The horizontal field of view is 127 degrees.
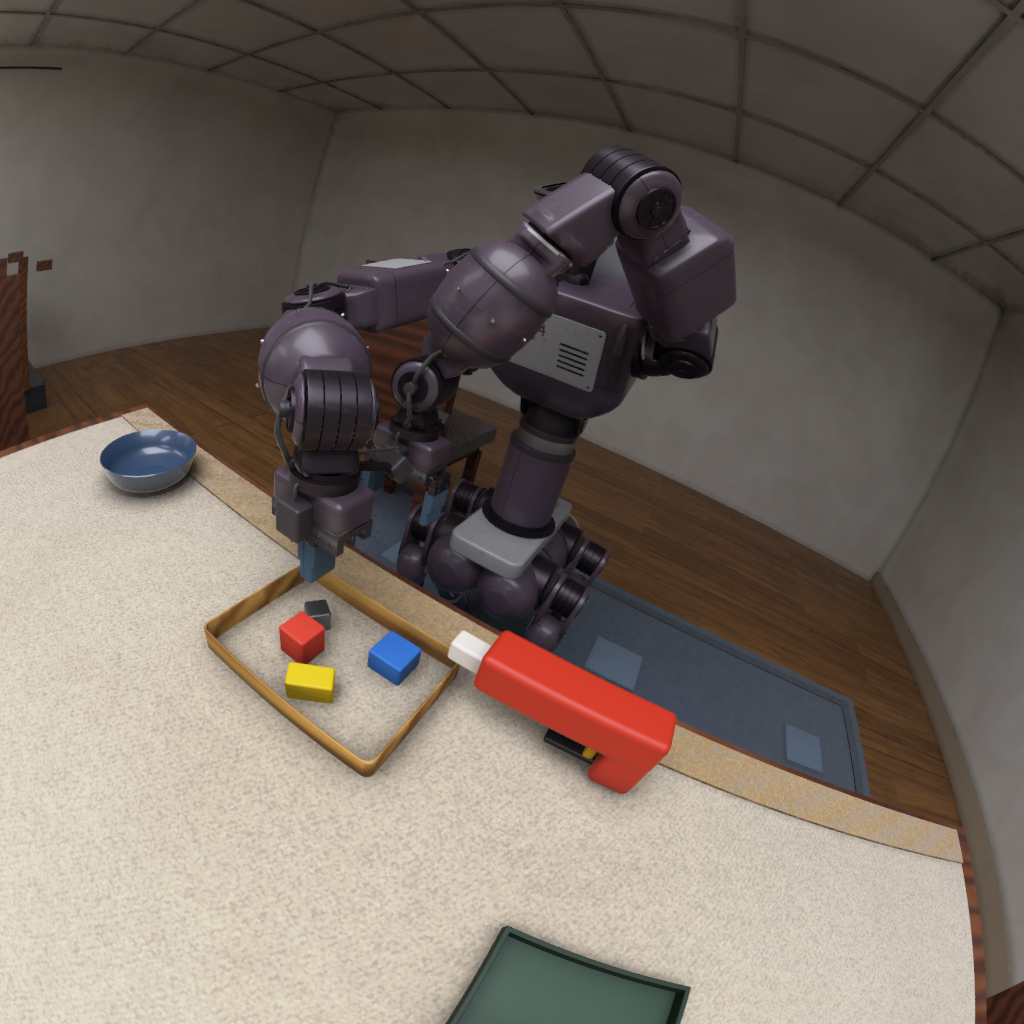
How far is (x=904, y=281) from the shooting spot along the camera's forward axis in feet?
7.705

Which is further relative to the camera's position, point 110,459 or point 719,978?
point 110,459

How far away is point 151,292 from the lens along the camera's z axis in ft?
10.008

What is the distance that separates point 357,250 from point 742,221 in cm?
375.1

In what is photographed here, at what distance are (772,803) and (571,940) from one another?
0.312 metres

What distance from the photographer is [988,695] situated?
1.376 m

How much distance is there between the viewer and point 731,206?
2.756m

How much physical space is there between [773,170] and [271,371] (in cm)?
389.6

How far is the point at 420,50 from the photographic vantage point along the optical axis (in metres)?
2.039

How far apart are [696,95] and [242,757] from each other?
345.4 centimetres

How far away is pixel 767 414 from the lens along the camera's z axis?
3250 millimetres

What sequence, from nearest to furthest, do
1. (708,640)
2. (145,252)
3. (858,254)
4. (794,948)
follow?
(794,948), (708,640), (858,254), (145,252)

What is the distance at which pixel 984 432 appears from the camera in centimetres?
211.6

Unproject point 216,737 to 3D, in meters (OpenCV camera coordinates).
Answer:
(-0.279, 0.213, 0.337)

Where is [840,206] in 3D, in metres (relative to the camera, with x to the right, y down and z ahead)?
(2.534, -2.357, 2.357)

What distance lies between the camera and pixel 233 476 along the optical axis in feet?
2.280

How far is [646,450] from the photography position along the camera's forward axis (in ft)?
12.413

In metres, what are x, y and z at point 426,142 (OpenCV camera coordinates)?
(-0.839, -3.626, 3.456)

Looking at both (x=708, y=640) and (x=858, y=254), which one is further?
(x=858, y=254)

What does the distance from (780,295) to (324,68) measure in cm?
424.9

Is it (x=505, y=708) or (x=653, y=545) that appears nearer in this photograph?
(x=505, y=708)

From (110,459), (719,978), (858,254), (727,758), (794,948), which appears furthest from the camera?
(858,254)

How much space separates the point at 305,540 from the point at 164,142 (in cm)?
468.9
